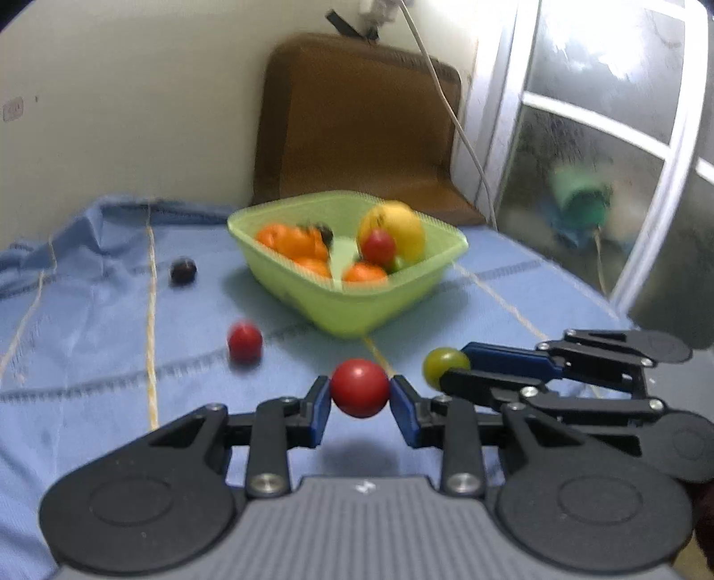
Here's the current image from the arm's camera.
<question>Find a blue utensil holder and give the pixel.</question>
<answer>Not visible</answer>
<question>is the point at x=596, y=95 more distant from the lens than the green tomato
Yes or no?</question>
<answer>Yes</answer>
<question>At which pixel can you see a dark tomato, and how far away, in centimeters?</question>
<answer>x=183, y=270, 26.1 centimetres</answer>
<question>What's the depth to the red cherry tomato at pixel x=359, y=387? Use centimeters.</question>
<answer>13.4</answer>
